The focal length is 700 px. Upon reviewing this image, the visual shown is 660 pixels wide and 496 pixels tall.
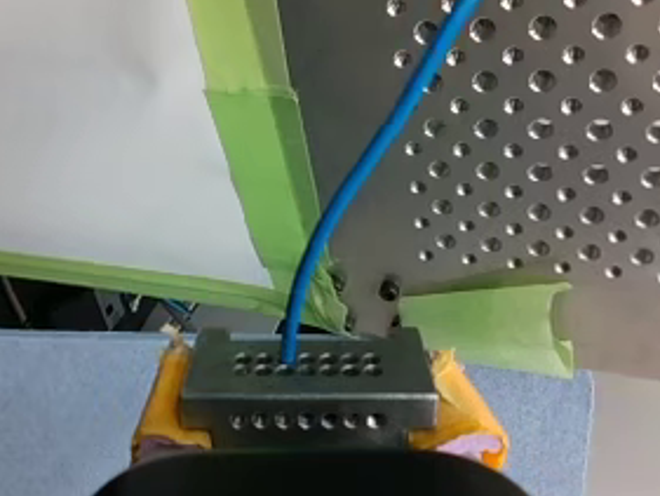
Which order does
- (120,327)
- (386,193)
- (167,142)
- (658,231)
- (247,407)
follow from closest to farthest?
(247,407) → (658,231) → (386,193) → (167,142) → (120,327)

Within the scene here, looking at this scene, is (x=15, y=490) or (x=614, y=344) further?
(x=15, y=490)

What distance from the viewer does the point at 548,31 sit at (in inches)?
9.89

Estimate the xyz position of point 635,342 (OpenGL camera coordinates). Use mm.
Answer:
(140, -44, -334)

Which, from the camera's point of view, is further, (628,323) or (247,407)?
(628,323)

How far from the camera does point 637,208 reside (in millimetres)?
286

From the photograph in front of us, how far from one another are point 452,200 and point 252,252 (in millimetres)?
122

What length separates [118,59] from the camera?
0.322 metres

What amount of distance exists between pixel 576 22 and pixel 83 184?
27.0 centimetres

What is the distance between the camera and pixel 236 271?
402mm

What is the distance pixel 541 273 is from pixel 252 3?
170 millimetres

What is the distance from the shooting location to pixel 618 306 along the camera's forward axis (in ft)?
1.059

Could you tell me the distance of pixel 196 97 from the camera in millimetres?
319

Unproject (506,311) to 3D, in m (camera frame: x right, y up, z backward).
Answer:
(0.082, -0.030, -0.334)

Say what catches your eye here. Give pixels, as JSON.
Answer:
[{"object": "grey plate", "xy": [311, 391]}, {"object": "blue cable", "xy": [358, 175]}]

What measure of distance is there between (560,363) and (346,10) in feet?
0.624

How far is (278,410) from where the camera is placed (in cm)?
9.9

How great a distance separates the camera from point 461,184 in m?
0.305
